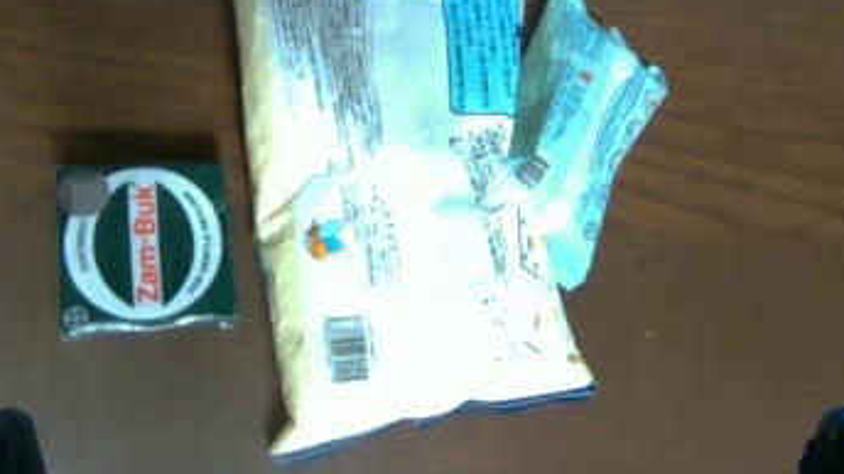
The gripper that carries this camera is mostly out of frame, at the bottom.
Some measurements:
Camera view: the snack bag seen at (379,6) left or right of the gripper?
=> left
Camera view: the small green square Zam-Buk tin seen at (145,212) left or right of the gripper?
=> left
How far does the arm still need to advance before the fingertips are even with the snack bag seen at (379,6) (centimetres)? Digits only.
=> 22.3
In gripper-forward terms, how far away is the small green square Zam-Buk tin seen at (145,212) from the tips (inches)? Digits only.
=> 7.4
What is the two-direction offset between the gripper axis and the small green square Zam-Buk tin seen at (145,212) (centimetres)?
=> left by 10.0 / down by 6.9
